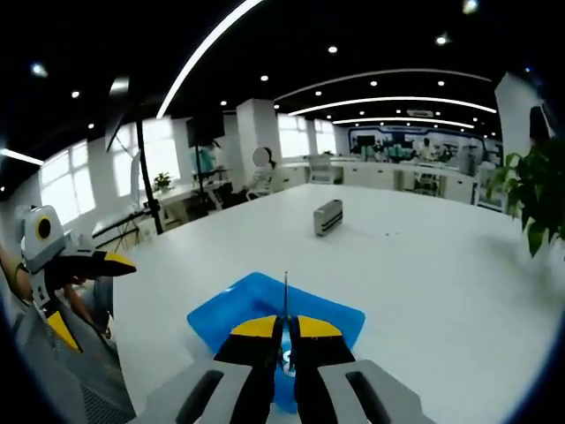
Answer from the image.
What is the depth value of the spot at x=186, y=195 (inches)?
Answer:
74.3 inches.
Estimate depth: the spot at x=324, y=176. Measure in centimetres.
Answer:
290.3 centimetres.
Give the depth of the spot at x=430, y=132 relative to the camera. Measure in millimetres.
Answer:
3670 millimetres.
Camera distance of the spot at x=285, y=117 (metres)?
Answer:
4.952 metres.
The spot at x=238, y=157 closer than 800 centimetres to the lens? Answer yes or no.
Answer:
Yes.
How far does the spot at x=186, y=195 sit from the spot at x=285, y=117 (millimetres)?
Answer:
4388 millimetres.
